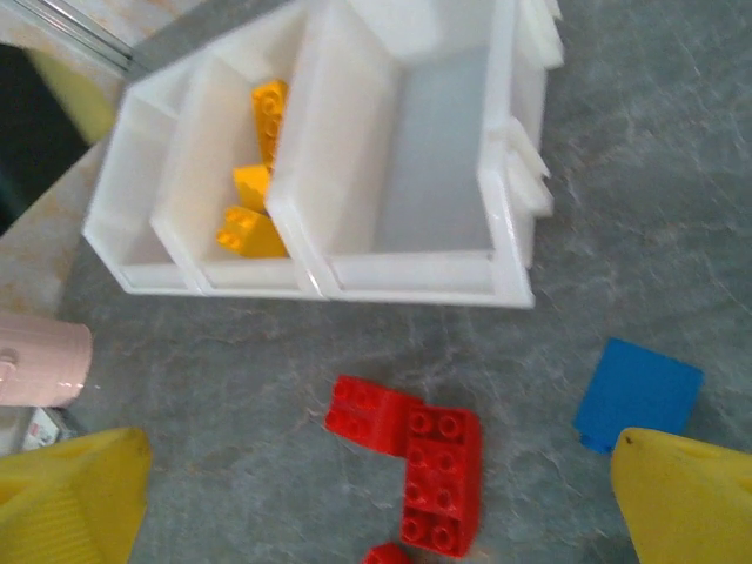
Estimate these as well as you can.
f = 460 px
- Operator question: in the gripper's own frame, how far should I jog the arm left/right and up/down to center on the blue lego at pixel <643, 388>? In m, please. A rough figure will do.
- Move 0.10 meters right and 0.04 meters down.
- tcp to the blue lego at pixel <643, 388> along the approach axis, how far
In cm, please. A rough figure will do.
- Around 6 centimeters forward.
